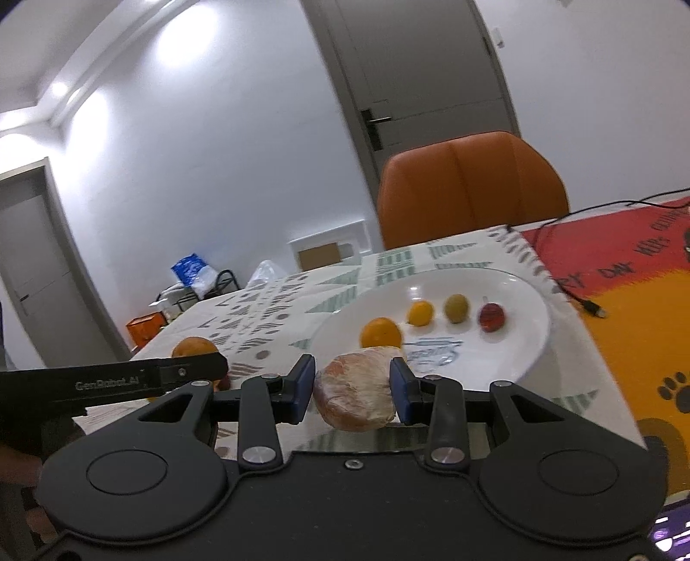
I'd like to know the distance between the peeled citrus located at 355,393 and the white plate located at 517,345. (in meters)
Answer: I'd say 0.16 m.
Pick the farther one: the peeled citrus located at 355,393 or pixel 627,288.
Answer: Pixel 627,288, it's more distant.
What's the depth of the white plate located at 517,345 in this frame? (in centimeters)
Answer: Close to 22 cm.
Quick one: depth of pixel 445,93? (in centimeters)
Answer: Around 139 cm.
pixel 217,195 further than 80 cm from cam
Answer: yes
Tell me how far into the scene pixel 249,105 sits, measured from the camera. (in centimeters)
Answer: Roughly 155 cm from the viewpoint.
